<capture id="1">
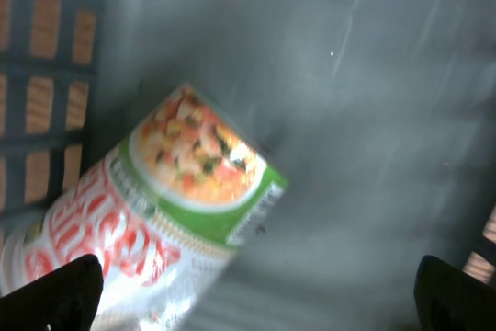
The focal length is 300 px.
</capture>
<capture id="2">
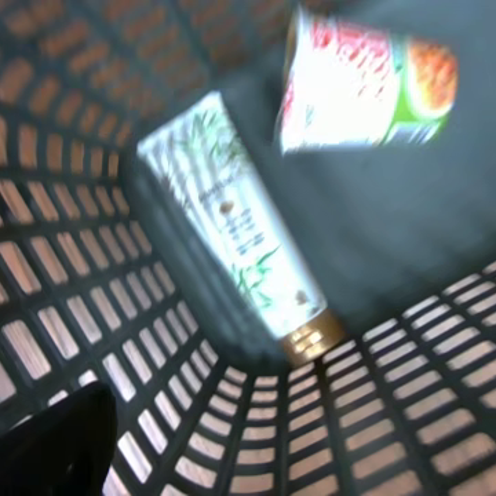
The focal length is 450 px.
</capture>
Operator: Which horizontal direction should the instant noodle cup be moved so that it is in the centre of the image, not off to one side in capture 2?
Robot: left
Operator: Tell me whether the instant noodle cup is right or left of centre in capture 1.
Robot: left
